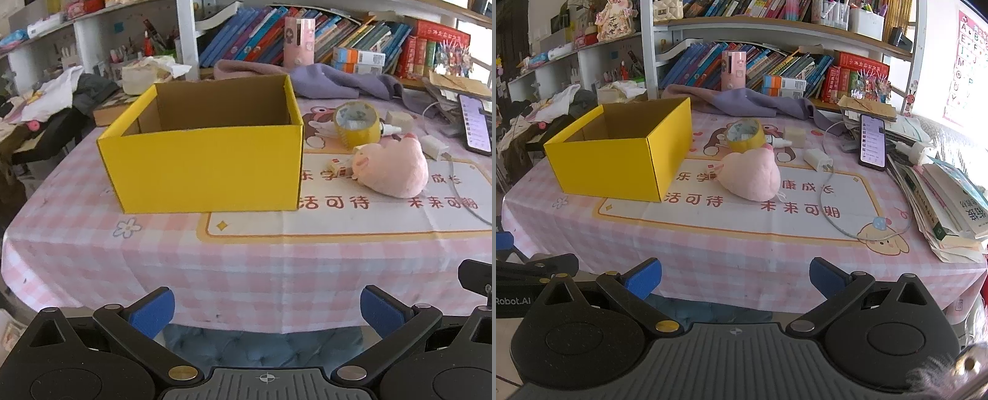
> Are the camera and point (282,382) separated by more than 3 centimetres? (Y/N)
Y
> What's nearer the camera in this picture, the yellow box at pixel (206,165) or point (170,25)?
The yellow box at pixel (206,165)
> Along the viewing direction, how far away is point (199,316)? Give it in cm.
Around 40.8 centimetres
